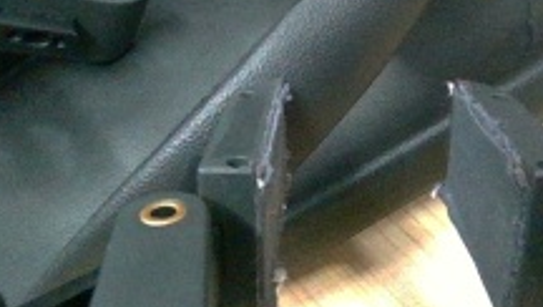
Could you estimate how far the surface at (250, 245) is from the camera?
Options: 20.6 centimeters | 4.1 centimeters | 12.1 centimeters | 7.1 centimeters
7.1 centimeters
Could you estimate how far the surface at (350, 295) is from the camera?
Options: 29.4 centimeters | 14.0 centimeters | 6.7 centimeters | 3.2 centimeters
14.0 centimeters
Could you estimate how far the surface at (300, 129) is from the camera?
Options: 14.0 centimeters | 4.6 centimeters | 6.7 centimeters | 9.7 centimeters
9.7 centimeters
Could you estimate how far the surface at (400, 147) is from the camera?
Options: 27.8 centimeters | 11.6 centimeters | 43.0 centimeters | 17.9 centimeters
11.6 centimeters
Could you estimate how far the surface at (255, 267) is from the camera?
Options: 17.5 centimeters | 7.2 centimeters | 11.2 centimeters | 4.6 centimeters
7.2 centimeters
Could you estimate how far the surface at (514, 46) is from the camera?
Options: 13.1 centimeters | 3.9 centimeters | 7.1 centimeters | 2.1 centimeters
13.1 centimeters
